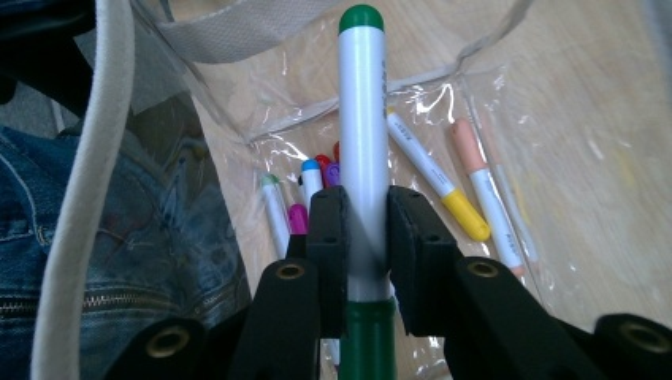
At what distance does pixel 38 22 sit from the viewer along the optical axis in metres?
0.316

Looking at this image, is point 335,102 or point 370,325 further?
point 335,102

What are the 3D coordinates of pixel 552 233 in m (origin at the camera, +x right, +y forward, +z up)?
(0.180, 0.284, -0.036)

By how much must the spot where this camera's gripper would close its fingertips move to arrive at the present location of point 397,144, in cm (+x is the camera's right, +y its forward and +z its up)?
(4.4, 18.5, 4.5)

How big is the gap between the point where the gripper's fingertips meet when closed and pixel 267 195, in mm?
182

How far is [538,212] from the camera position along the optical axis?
286 millimetres

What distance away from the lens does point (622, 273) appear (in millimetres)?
277

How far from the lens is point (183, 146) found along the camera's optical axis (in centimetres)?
35.9

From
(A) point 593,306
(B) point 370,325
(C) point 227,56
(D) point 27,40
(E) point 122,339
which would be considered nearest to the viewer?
(B) point 370,325

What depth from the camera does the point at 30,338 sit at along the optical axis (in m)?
0.214

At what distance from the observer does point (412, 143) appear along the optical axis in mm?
282

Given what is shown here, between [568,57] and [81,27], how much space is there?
455 millimetres

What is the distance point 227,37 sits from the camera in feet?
0.457

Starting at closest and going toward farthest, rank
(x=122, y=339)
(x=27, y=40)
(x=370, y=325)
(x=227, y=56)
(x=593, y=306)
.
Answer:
1. (x=370, y=325)
2. (x=227, y=56)
3. (x=122, y=339)
4. (x=593, y=306)
5. (x=27, y=40)

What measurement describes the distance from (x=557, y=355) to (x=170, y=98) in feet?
1.312

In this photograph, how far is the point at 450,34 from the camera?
12.32 inches

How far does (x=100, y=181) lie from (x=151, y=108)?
31.5 centimetres

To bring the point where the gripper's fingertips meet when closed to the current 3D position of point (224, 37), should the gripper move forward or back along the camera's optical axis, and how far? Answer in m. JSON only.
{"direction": "forward", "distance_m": 0.026}

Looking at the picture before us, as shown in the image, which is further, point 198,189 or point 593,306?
point 198,189

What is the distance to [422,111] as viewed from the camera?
302 millimetres

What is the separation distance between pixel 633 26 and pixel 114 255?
468 mm

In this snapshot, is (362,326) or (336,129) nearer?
(362,326)

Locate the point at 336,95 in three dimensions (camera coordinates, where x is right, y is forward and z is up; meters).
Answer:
(0.001, 0.295, 0.081)

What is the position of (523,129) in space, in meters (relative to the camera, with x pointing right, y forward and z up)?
(0.163, 0.297, 0.053)

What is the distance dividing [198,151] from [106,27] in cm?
28.0

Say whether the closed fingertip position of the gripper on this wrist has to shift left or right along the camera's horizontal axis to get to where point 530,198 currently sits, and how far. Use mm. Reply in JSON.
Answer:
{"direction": "right", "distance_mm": 155}

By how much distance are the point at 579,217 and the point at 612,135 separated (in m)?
0.079
